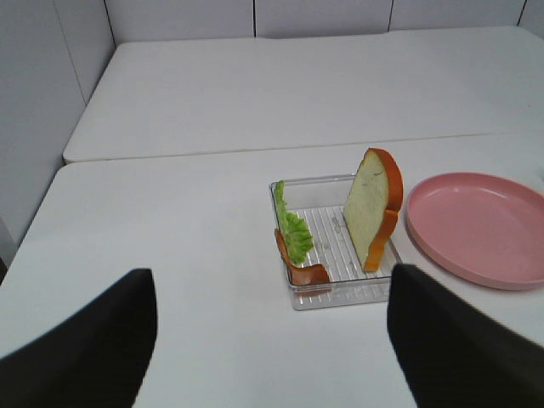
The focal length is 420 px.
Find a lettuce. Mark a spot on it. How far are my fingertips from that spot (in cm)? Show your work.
Where the fingertips would meet: at (270, 295), depth ≈ 12.1 cm
Lettuce: at (297, 233), depth ≈ 58.1 cm
Forward = object depth - fingertip depth = 58.1 - 12.1 = 46.0 cm
Right of the fingertips ≈ 3.8 cm
Down from the fingertips ≈ 3.5 cm
Total distance = √(forward² + right² + down²) = √(46.0² + 3.8² + 3.5²) = 46.3 cm
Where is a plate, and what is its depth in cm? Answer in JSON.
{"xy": [477, 223], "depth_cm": 59.4}
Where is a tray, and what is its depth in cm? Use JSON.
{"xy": [316, 199], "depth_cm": 62.2}
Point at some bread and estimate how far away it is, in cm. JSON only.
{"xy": [375, 199], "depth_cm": 49.8}
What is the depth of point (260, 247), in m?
0.566
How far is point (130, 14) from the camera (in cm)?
111.8
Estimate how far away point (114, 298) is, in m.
0.097
